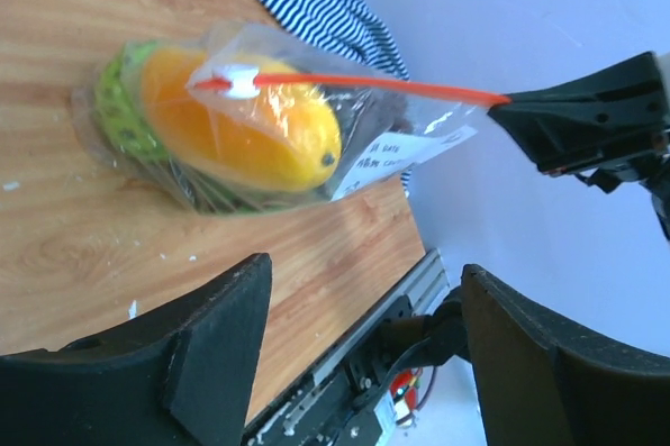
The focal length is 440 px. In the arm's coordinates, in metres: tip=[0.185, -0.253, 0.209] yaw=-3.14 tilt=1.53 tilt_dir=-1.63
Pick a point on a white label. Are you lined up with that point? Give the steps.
White label: at (394, 151)
Spot straight below the gripper: (48, 357)
Offset right in the picture ≈ 0.063 m
Offset up in the picture ≈ 0.120 m
Picture right, in the arm's axes = (cos(yaw), sin(yaw)) = (cos(-3.14), sin(-3.14)) = (-1.000, -0.002)
Picture up, in the arm's axes = (-sin(yaw), cos(yaw)) = (0.002, -1.000)
Move = offset right × picture right + offset up × picture up = 0.063 × (-1.000, -0.002) + 0.120 × (0.002, -1.000) = (-0.063, -0.120) m
Target = tip + move = (0.185, -0.253) + (-0.063, -0.120) = (0.122, -0.373) m
Distance to move = √((-0.063)² + (-0.120)²) = 0.136 m
Lined up (within 0.02 m)? 0.136 ≥ 0.02, so no
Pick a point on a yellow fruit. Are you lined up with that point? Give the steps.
Yellow fruit: at (214, 142)
Spot straight below the gripper: (48, 357)
Offset right in the picture ≈ -0.019 m (measured in the arm's xy plane; from this camera angle, the point appears right of the landing spot)
Offset up in the picture ≈ 0.086 m
Picture right, in the arm's axes = (cos(yaw), sin(yaw)) = (cos(-3.14), sin(-3.14)) = (-1.000, -0.002)
Picture up, in the arm's axes = (-sin(yaw), cos(yaw)) = (0.002, -1.000)
Move = offset right × picture right + offset up × picture up = -0.019 × (-1.000, -0.002) + 0.086 × (0.002, -1.000) = (0.019, -0.086) m
Target = tip + move = (0.185, -0.253) + (0.019, -0.086) = (0.204, -0.339) m
Distance to move = √(0.019² + (-0.086)²) = 0.088 m
Lined up (within 0.02 m)? 0.088 ≥ 0.02, so no
